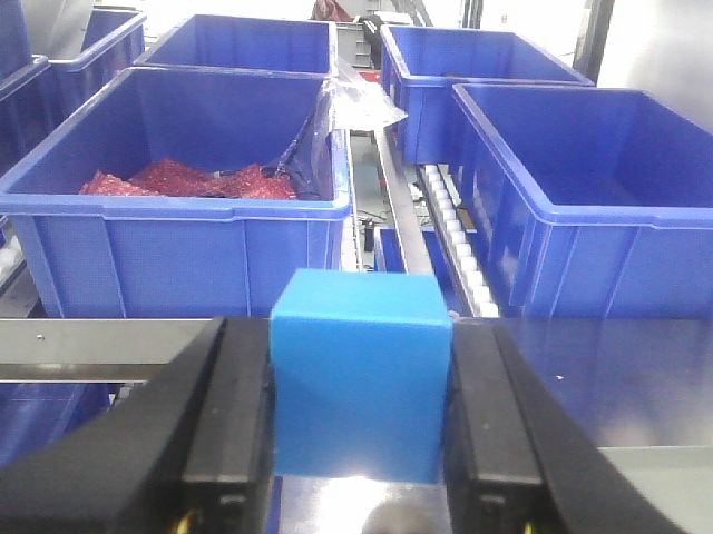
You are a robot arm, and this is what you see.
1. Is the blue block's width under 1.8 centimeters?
no
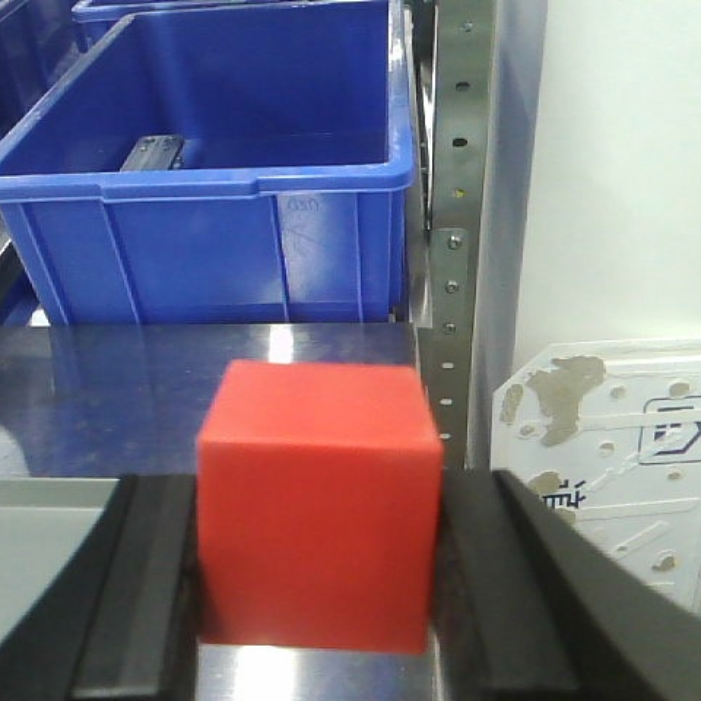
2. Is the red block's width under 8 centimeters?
yes
